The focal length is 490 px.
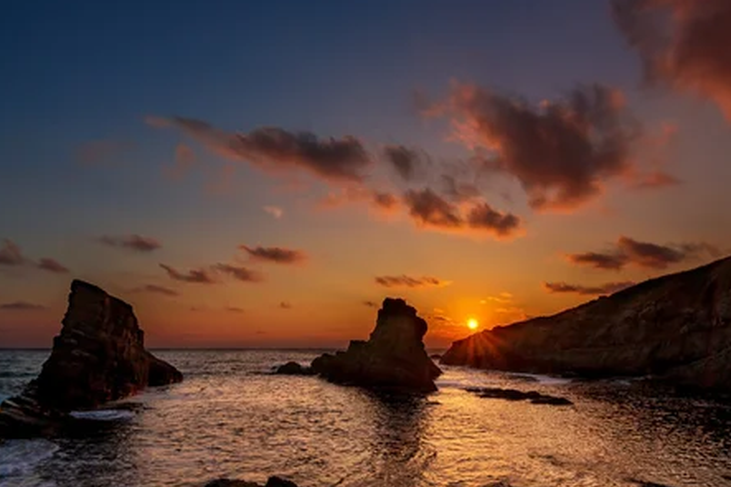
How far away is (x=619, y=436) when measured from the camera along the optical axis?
3016 cm

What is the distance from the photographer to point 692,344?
71.4 m

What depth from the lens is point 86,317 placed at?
154 feet

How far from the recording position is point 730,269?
2898 inches

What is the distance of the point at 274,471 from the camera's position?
72.7 feet

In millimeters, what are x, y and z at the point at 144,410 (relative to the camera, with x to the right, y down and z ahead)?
(-19262, 14636, 42799)

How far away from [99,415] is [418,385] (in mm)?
39681

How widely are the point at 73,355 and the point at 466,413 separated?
35173 mm

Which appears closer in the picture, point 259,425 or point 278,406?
point 259,425

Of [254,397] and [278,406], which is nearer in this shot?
[278,406]

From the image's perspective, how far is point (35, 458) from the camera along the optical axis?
24588mm

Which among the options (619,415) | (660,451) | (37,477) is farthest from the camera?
(619,415)

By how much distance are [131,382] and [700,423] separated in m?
54.4

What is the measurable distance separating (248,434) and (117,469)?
10.3 metres

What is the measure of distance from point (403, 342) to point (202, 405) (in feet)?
105

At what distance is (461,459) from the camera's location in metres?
24.5

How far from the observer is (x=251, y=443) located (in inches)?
1135

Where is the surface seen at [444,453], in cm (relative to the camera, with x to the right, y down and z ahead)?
(429, 1139, 2614)

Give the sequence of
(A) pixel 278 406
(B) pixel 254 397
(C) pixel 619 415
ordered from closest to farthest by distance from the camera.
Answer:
(C) pixel 619 415
(A) pixel 278 406
(B) pixel 254 397

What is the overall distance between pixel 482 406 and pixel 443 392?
16.9 metres

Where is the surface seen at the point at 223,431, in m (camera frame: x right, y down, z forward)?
(-9.44, 12.60, 32.52)

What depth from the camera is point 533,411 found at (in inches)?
1682

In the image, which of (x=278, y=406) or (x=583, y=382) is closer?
(x=278, y=406)
